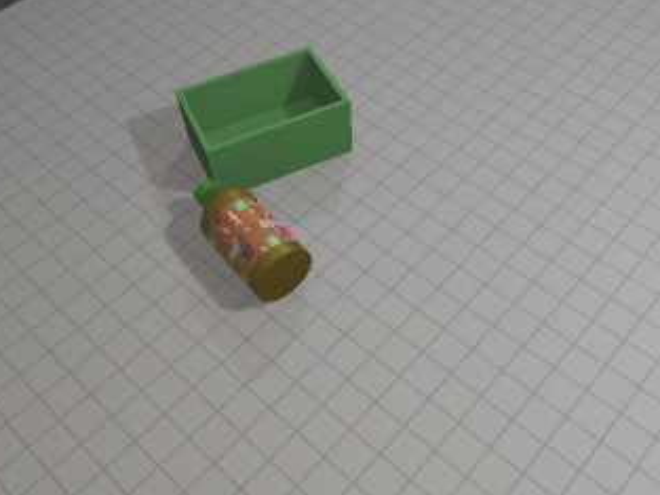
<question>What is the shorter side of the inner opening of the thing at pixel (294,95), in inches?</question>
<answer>3.9 inches</answer>
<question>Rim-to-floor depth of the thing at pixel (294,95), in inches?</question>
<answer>2.9 inches</answer>
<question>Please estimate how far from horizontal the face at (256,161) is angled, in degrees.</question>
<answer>90°</answer>
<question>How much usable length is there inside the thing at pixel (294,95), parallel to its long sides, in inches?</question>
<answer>6.3 inches</answer>
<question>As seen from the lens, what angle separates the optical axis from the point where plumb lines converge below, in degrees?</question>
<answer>37°</answer>
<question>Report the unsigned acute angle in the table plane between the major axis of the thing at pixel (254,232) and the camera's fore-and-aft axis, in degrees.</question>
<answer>34°</answer>
